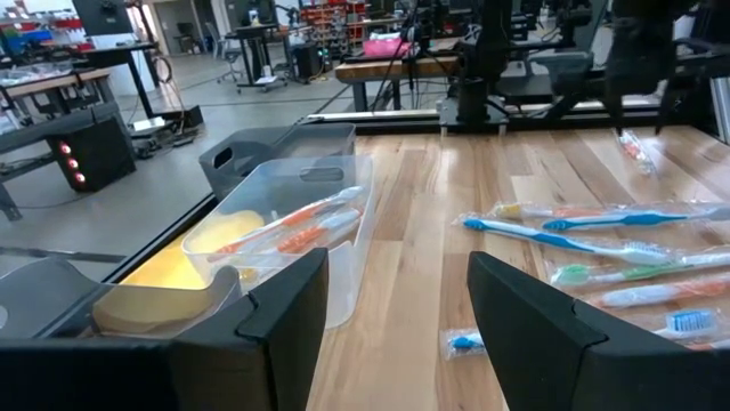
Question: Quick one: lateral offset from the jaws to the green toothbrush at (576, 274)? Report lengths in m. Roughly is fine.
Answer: 0.17 to the right

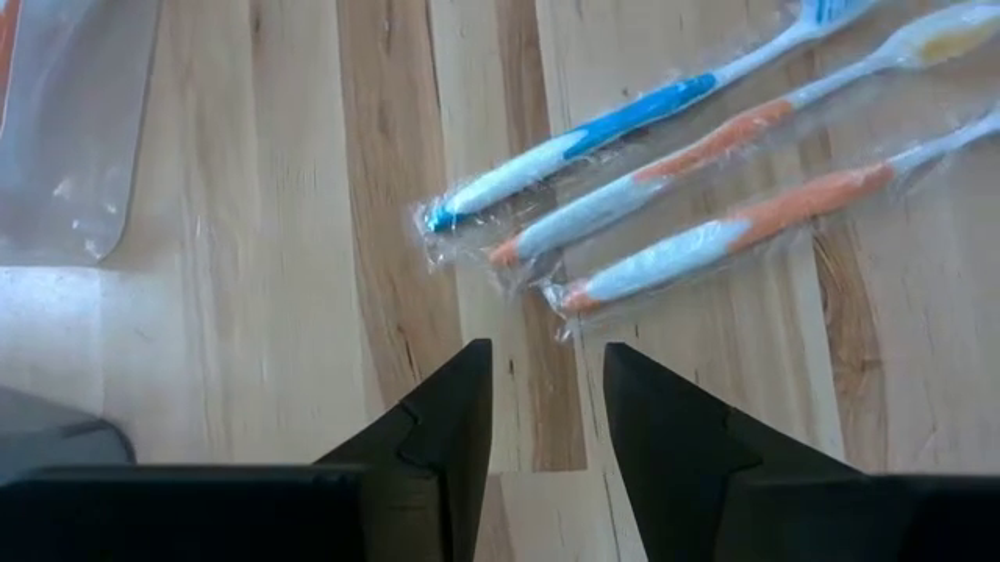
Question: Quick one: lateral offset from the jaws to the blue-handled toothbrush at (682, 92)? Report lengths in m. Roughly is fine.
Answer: 0.06 to the right

